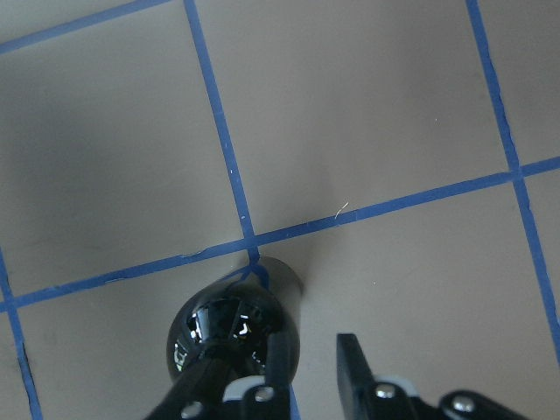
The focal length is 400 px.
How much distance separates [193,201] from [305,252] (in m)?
0.113

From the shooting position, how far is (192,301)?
22.2 cm

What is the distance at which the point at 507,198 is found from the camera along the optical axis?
0.352 m

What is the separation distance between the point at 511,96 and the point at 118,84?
35.5cm

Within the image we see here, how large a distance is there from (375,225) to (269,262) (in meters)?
0.101

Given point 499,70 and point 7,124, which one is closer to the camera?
point 499,70

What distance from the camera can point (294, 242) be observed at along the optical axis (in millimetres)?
366

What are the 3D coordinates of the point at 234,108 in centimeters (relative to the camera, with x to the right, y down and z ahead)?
(-4.6, -9.1, 37.0)

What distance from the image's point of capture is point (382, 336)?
0.361 metres

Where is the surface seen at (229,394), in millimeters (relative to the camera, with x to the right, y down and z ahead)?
(-18, 62, 134)

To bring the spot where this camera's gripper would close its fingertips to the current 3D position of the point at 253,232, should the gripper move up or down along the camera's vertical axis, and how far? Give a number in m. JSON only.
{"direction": "up", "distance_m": 0.037}

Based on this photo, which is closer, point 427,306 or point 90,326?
point 427,306

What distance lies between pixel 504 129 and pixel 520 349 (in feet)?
0.632

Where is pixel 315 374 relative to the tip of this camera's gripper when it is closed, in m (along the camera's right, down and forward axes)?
(0.016, 0.092, 0.206)

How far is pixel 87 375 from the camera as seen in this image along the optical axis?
381 mm

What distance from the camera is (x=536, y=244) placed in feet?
1.151

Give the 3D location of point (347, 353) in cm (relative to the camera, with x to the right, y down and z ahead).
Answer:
(2.2, 5.1, 14.0)

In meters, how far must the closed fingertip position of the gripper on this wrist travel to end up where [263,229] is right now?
0.215

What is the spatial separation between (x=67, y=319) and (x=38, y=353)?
4.4cm

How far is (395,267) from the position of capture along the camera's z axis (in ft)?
1.180

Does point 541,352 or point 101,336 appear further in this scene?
point 101,336

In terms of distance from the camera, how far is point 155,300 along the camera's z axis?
376mm

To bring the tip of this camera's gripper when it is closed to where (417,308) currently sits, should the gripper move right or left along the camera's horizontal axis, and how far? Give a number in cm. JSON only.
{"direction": "right", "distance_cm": 10.7}

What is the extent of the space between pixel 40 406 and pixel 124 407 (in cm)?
8.4

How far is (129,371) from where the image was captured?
14.89 inches
